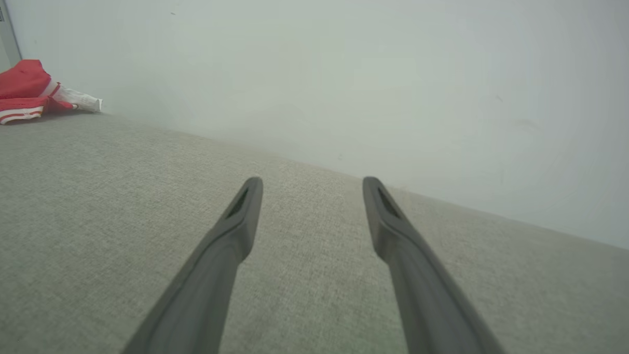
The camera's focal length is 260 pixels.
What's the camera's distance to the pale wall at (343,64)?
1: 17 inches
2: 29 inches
1
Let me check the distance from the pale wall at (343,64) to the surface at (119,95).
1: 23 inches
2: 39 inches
1
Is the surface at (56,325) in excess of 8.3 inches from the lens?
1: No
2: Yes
1
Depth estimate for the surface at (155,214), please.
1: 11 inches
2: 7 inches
2
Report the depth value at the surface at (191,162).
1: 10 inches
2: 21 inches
1
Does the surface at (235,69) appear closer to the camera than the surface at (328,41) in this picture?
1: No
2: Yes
1
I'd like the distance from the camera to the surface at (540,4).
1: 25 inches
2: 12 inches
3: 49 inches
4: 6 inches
2
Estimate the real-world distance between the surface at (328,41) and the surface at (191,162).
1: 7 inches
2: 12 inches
2
